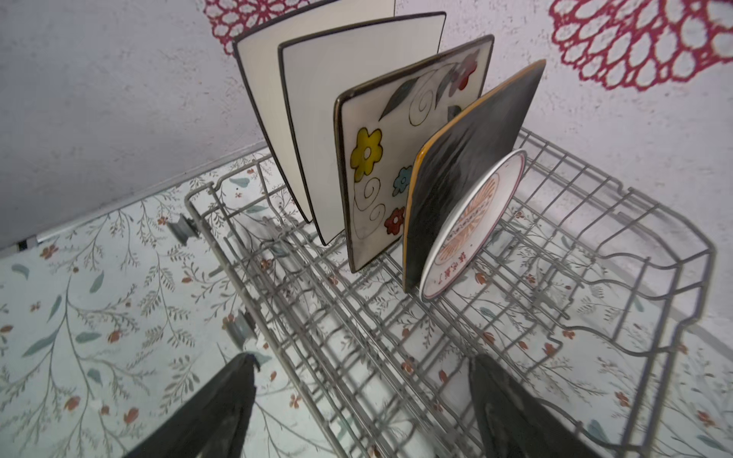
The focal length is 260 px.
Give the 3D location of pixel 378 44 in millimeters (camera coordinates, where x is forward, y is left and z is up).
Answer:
(265, -15, 172)

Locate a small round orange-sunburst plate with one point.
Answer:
(472, 225)

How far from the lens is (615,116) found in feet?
1.125

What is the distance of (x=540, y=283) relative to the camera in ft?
1.139

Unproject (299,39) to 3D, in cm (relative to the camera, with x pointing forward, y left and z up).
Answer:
(21.1, 5.3, 14.1)

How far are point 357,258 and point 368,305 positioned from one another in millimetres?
58

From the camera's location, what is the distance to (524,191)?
45.0 cm

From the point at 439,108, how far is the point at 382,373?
0.269 metres

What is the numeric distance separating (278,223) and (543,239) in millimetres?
408

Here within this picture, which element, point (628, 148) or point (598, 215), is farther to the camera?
point (598, 215)

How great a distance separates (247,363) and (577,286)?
430 mm

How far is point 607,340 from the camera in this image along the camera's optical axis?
0.324 m

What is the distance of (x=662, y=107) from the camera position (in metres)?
0.309

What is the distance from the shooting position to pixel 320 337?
0.964ft

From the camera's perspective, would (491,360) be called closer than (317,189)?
Yes

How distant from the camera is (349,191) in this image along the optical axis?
0.234 m

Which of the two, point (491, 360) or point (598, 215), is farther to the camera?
point (598, 215)

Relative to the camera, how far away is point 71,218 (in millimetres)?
403
